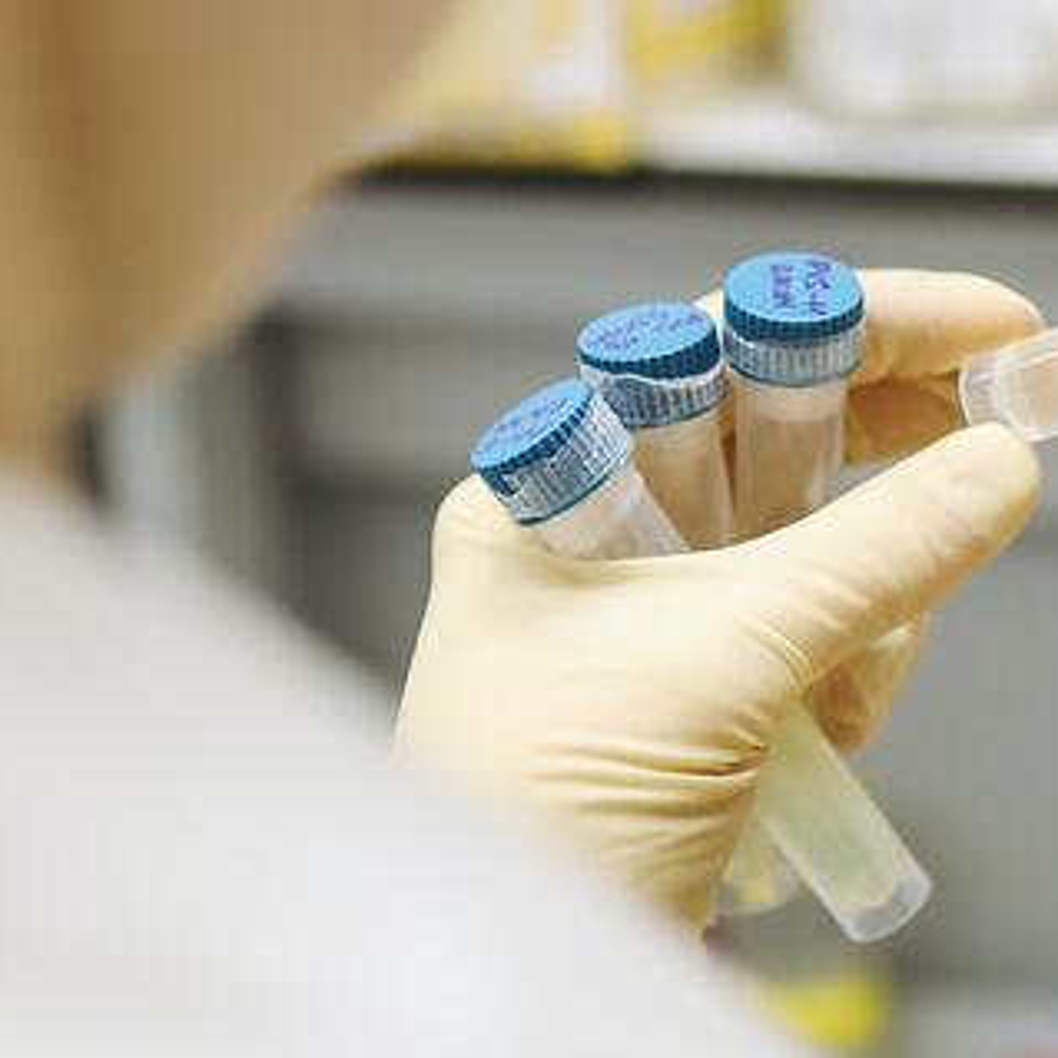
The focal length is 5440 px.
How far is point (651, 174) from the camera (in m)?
1.36
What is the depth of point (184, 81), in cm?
59.9
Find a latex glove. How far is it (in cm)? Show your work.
Position in the image: (718, 621)
Opposite edges: (489, 791), (1029, 326)
Span in the image = sqrt((1029 - 489)^2 + (791 - 326)^2) = 713 px
True span: about 12.0 cm
Depth = focal length * true span / span in the image = 5440 * 12.0 / 713 = 91.6 cm
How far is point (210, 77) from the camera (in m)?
0.60
